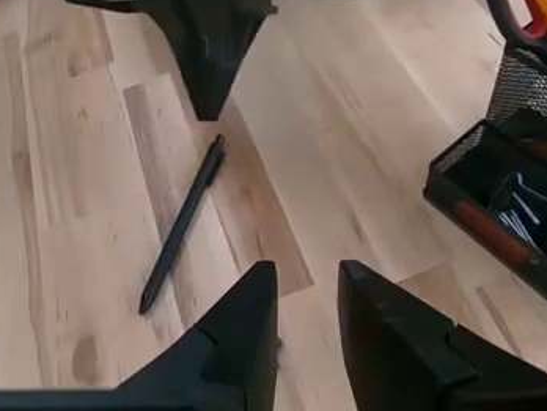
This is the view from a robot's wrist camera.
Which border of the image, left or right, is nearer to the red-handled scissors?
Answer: Right
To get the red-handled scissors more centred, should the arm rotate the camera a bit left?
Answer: No
